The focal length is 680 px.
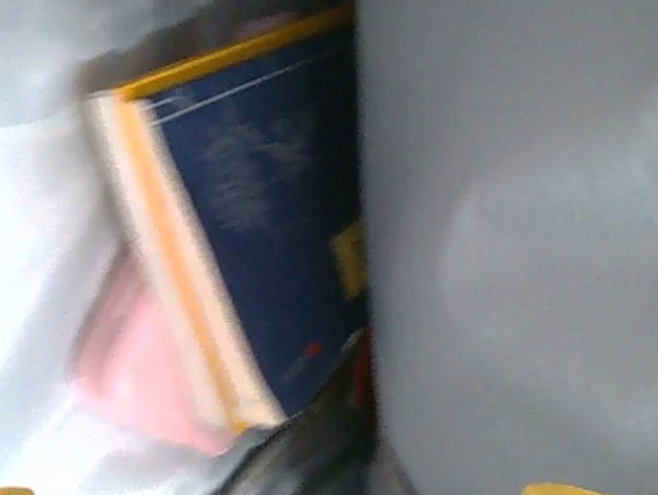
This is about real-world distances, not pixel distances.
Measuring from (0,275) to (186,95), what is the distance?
3.64 inches

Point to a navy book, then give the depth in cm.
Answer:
[267,244], 26.1 cm

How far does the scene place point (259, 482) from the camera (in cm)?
34.0

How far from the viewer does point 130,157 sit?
9.07 inches

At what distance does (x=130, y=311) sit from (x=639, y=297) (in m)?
0.180

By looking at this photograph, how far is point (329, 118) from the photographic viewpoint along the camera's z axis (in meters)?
0.296

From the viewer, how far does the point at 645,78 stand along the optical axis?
0.667ft

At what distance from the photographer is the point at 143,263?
0.254 m

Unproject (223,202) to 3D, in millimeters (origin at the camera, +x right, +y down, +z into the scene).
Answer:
(-39, -16, 244)

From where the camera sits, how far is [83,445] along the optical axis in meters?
0.271

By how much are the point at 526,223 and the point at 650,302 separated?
0.045 m

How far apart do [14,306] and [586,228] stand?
0.199 m

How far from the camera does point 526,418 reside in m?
0.246

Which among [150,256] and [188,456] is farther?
[188,456]

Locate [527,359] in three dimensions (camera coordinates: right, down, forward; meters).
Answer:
(0.068, 0.039, 0.240)

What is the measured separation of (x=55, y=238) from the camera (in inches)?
9.64

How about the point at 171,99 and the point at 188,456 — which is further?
the point at 188,456
